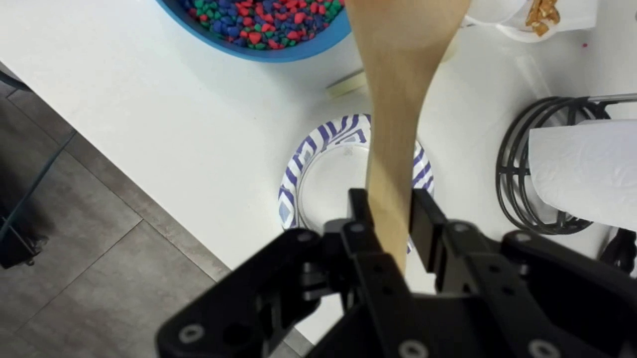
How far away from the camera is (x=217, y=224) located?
0.32 meters

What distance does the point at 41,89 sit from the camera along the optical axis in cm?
26.5

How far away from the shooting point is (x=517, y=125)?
16.19 inches

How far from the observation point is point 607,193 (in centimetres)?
32.0

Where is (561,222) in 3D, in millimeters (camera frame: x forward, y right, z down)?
(408, 268, 46)

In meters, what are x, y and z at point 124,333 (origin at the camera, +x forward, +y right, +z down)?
(1.140, -0.613, 0.479)

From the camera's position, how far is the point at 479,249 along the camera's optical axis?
11.5 centimetres

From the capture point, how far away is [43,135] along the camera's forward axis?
100.3cm

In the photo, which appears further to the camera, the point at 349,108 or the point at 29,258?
the point at 29,258

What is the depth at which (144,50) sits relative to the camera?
11.13 inches

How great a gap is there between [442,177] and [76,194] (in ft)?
3.48

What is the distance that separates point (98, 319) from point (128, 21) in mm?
1130

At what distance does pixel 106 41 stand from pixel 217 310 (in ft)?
0.88

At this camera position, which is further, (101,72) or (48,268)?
(48,268)

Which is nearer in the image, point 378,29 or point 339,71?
point 378,29

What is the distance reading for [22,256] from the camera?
0.93 metres

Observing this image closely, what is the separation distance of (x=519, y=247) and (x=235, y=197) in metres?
0.25
